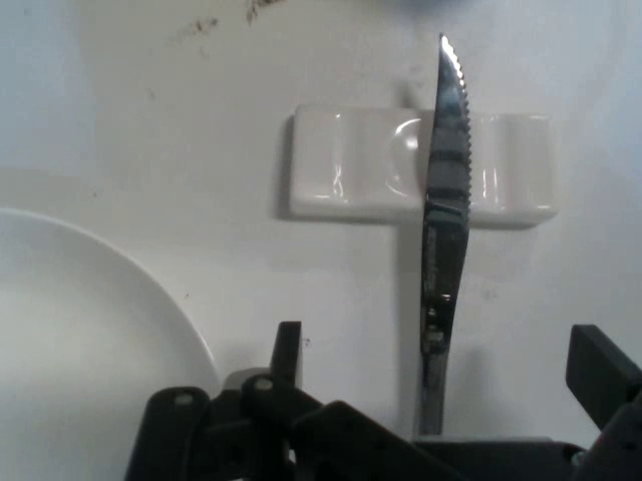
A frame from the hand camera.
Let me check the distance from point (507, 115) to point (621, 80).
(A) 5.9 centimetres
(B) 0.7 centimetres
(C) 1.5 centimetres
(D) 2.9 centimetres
A

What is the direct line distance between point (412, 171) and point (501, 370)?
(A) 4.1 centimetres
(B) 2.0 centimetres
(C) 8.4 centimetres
C

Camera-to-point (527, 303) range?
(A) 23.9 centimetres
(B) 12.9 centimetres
A

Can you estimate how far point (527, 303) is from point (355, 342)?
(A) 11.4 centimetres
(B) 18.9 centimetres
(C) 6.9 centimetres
C

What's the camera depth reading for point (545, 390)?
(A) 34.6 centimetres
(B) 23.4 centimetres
B

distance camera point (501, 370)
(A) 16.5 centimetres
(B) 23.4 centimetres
B

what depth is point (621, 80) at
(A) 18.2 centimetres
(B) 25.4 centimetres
B

